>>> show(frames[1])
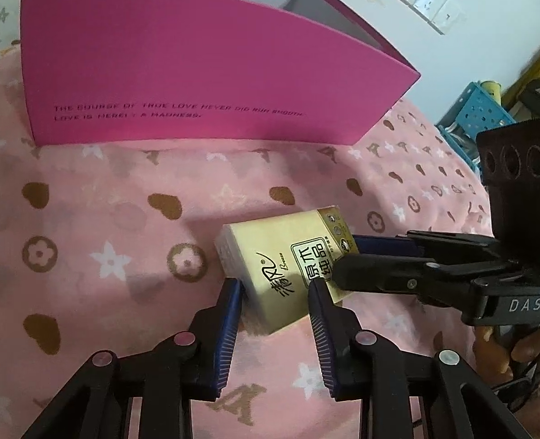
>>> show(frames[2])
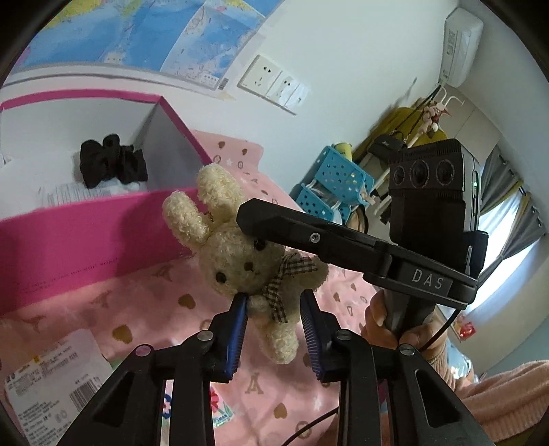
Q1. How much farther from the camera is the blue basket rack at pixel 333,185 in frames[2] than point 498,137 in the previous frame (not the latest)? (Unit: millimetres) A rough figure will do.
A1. 751 mm

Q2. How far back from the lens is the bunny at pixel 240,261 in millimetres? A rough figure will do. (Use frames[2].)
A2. 111 mm

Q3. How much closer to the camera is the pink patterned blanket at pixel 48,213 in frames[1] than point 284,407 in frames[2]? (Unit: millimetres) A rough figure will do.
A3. 56 mm

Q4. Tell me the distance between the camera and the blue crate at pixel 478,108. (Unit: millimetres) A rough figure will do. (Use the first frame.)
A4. 675 mm

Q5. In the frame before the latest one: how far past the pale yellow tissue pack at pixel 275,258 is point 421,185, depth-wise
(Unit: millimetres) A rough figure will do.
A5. 171 mm

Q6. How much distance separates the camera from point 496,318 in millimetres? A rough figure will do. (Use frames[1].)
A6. 87 mm

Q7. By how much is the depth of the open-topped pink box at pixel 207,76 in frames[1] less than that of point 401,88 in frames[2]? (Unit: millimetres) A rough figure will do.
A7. 644 mm

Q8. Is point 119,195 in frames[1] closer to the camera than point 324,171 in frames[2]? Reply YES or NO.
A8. YES

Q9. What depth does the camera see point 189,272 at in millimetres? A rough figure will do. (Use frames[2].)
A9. 226 mm

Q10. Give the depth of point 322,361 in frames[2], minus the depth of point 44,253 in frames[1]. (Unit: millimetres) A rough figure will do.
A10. -37 mm

